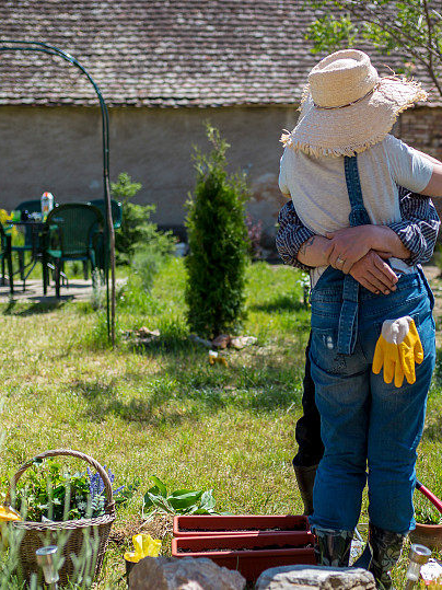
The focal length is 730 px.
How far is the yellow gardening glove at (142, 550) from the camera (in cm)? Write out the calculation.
Endpoints: (123, 554), (160, 554)
True size ≈ 12.4 cm
Size in the image = 160 − 123 = 37 px
Depth = focal length × true size / size in the image = 730 × 12.4 / 37 = 244.6 cm
